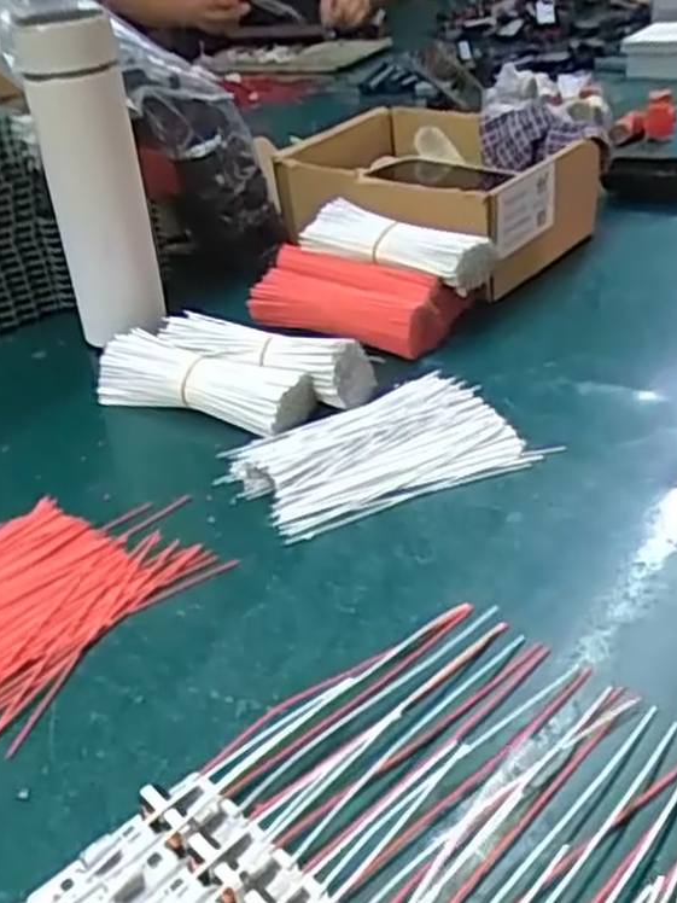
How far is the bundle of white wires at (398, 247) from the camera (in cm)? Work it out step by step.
Edges: (312, 220), (492, 274)
Physical size ≈ 14.2 cm
Size in pixels = √((492 - 312)² + (274 - 220)²) = 188 px
Focal length ≈ 920 px
Depth = focal length × physical size / size in pixels = 920 × 14.2 / 188 = 69.5 cm
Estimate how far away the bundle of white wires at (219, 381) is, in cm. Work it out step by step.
Edges: (98, 362), (315, 406)
Physical size ≈ 14.7 cm
Size in pixels = √((315 - 98)² + (406 - 362)²) = 221 px
Depth = focal length × physical size / size in pixels = 920 × 14.7 / 221 = 61.2 cm
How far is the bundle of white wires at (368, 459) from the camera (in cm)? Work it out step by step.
Edges: (216, 483), (561, 448)
Physical size ≈ 20.0 cm
Size in pixels = √((561 - 216)² + (483 - 448)²) = 347 px
Depth = focal length × physical size / size in pixels = 920 × 20.0 / 347 = 53.0 cm
